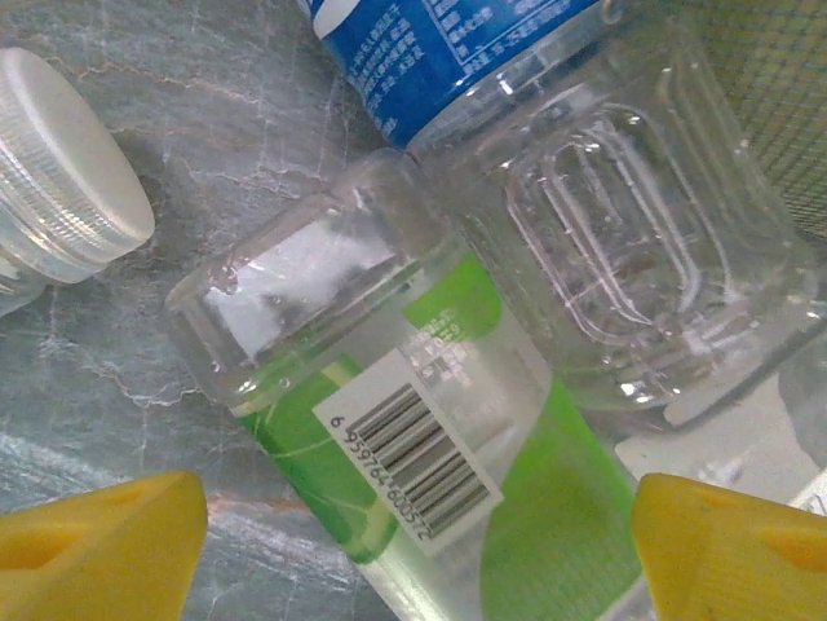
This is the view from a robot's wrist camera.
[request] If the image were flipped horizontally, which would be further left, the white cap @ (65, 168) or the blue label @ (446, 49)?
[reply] The blue label
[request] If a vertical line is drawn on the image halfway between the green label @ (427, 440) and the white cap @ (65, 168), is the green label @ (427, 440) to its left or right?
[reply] Right
